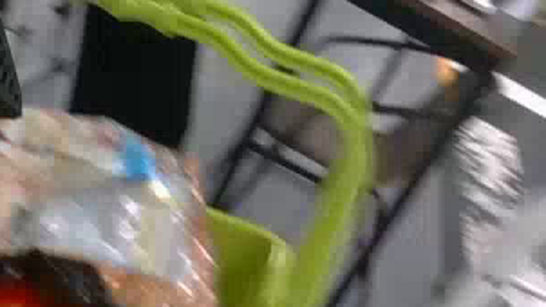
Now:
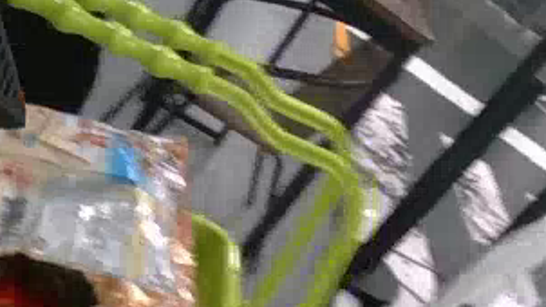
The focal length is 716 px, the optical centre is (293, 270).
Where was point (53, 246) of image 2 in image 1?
[64, 242]
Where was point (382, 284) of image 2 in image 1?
out of view
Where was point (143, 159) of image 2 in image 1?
[158, 160]
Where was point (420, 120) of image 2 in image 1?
[533, 151]
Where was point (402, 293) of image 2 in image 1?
out of view
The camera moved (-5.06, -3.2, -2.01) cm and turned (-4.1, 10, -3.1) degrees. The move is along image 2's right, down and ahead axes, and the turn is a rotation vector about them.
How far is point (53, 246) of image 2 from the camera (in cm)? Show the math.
Same point in image 1: (64, 242)
Lens distortion: small
Corrected for the turn = (64, 242) rotated by (4.1, -10, 3.1) degrees = (-82, 169)
Shift in x = -82 - 53 = -135 px
Pixels from centre = -82 - 293 = -375 px
Depth = (focal length * move right - pixels from centre * move ahead) / shift = (716 * (-5.06) - (-375) * (-2.01)) / (-135) = (-3622.96 - 753.75) / (-135) = -4376.71 / (-135) = 32.4 cm
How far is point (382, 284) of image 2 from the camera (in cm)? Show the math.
Same point in image 1: out of view, so can't triangulate
Depth: about 247.0 cm
